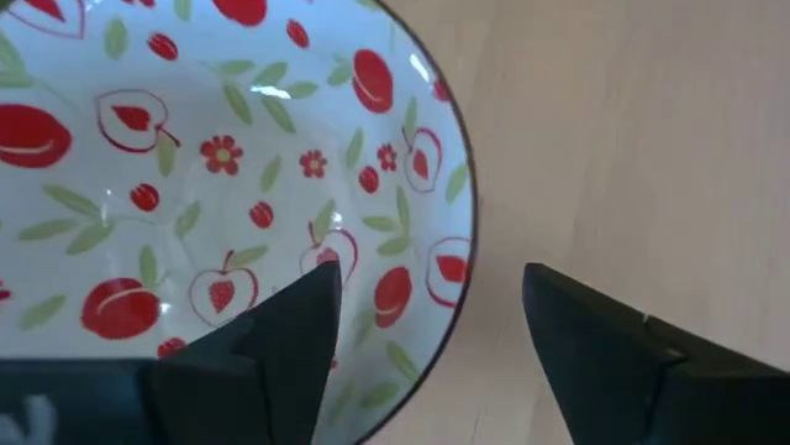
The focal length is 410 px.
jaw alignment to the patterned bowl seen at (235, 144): left 7.3 cm, up 2.8 cm
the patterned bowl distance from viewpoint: 16.0 cm
